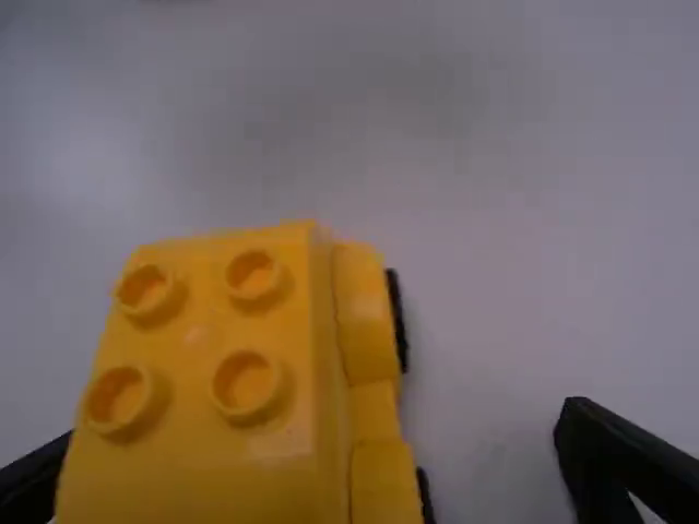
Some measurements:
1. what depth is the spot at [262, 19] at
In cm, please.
Depth: 25.5cm.
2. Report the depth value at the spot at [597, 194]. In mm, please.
The camera is 141mm from the spot at [597, 194].
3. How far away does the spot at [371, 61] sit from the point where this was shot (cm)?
I'd estimate 21.0cm.
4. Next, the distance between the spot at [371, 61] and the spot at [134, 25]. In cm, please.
roughly 17.5cm
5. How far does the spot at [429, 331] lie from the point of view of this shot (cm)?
Its depth is about 12.1cm.
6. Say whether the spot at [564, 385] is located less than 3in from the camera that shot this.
No.
